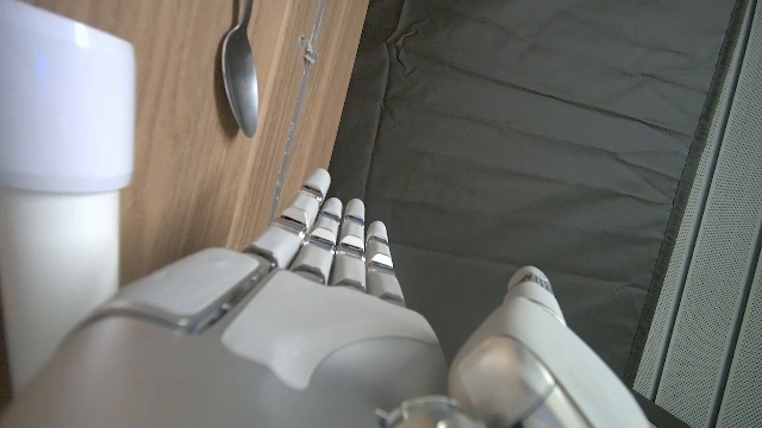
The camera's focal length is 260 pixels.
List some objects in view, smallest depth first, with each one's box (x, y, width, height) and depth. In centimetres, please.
1. metal spoon: [221, 0, 37, 137]; 17.5 cm
2. dark grey fabric sheet: [330, 0, 405, 374]; 60.1 cm

